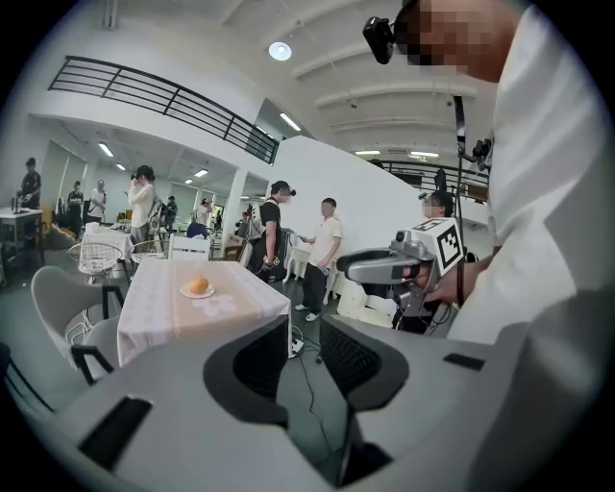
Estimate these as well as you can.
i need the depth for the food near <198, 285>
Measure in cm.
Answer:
Approx. 51.1 cm.
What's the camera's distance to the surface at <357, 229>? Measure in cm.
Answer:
Approx. 247.6 cm.
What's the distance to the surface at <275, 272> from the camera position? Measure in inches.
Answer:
Approx. 108.8 in.
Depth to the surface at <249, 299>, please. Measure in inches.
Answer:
Approx. 24.6 in.
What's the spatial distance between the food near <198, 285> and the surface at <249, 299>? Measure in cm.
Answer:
Approx. 23.3 cm.
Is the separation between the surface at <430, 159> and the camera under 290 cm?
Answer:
No.
